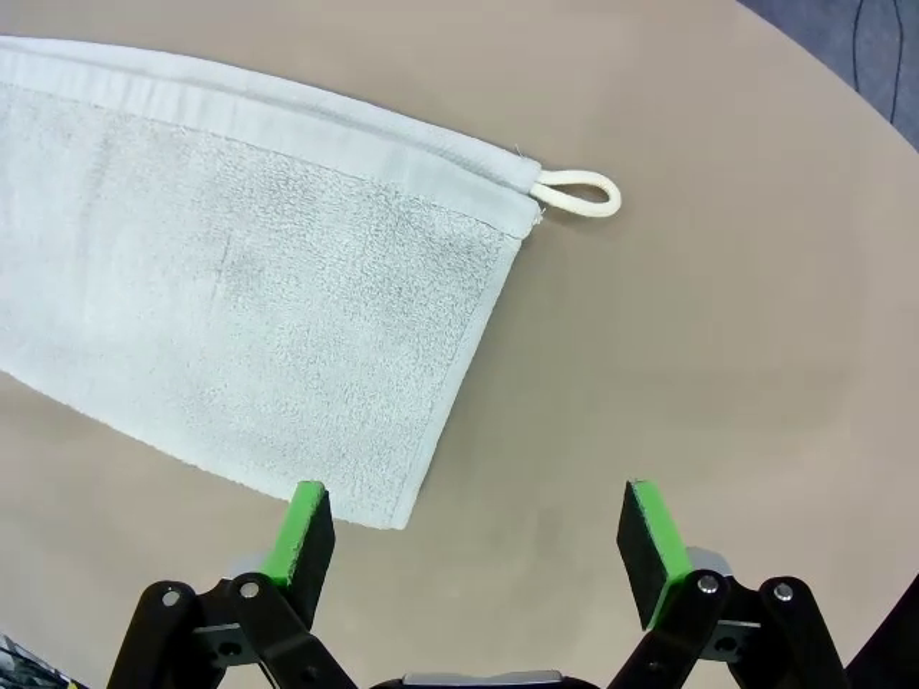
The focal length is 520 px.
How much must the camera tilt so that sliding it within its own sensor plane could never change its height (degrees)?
16

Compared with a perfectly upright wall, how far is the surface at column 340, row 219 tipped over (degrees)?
87

